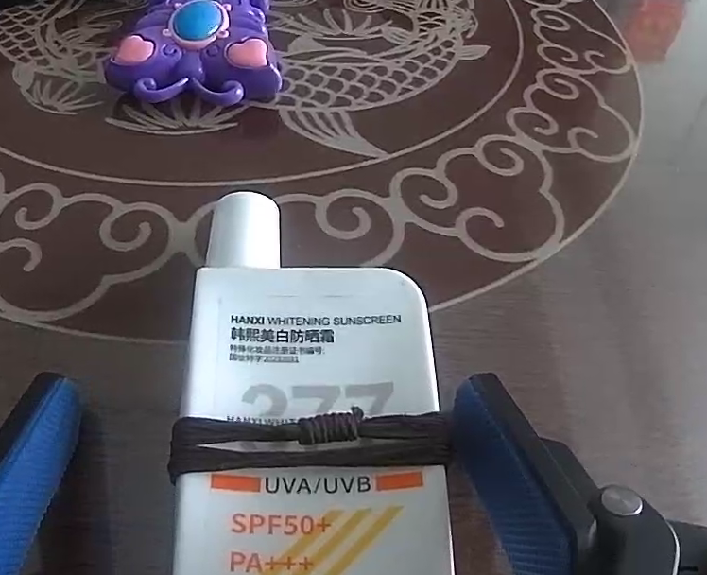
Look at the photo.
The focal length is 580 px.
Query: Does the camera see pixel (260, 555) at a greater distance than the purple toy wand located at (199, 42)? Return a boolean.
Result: False
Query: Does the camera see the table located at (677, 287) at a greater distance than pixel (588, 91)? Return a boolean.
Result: False
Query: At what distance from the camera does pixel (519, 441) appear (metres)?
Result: 0.094m
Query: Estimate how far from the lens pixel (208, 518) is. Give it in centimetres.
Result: 9.6cm
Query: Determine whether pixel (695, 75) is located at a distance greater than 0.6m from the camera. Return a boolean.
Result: False
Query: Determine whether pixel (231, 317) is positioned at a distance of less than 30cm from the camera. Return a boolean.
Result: True
